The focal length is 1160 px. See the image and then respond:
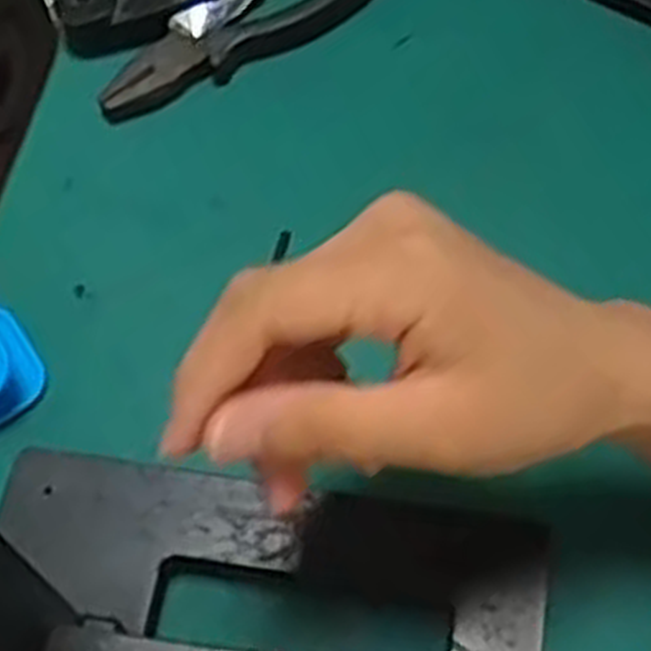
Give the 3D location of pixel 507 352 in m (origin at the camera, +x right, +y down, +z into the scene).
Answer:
(0.046, 0.007, 0.291)

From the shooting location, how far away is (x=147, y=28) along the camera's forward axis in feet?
1.673

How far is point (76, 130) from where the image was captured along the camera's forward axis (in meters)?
0.494

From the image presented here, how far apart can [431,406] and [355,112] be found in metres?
0.248

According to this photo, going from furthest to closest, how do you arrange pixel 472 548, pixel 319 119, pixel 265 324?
1. pixel 319 119
2. pixel 472 548
3. pixel 265 324

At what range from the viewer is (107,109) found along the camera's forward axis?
0.498m

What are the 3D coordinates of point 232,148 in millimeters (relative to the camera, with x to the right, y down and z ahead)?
(-40, -76, 499)

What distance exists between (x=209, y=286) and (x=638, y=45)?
212 mm

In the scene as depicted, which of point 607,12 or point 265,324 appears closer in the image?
point 265,324

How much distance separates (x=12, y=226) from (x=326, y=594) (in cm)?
19.2

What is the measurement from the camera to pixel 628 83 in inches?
19.49

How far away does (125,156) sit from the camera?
49.3 centimetres

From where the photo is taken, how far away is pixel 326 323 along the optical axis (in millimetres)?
275

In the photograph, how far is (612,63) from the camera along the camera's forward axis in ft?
1.624

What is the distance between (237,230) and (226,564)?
14.2 cm

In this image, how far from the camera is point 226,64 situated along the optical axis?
1.665 ft

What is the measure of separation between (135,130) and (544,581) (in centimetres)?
25.0

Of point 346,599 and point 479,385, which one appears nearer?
point 479,385

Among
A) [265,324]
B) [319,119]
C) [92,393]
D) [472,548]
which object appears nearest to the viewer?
[265,324]

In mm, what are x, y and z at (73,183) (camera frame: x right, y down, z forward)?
(-104, -59, 487)

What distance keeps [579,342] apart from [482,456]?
46 mm

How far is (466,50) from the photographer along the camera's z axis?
0.509 m

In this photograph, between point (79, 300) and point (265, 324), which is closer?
point (265, 324)
